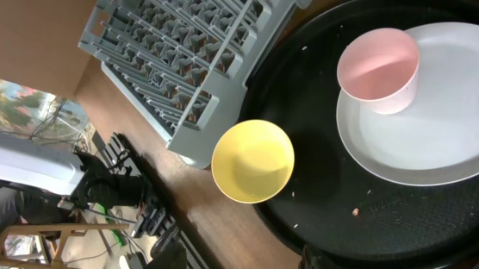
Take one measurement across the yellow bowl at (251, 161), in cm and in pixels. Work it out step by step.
True size ≈ 12.1 cm
Edge pixels: (222, 192), (283, 131)
Size in the image = sqrt((283 - 222)^2 + (192 - 131)^2) = 86 px
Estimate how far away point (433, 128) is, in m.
0.317
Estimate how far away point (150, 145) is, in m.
0.632
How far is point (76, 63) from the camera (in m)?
0.871
